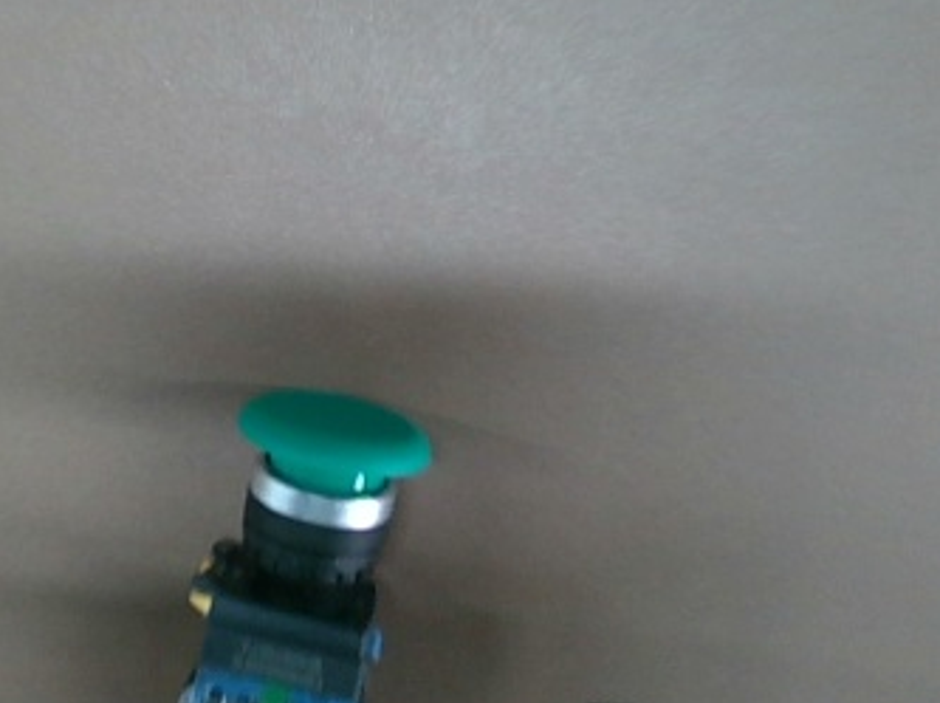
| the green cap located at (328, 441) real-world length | 3.7 cm. |
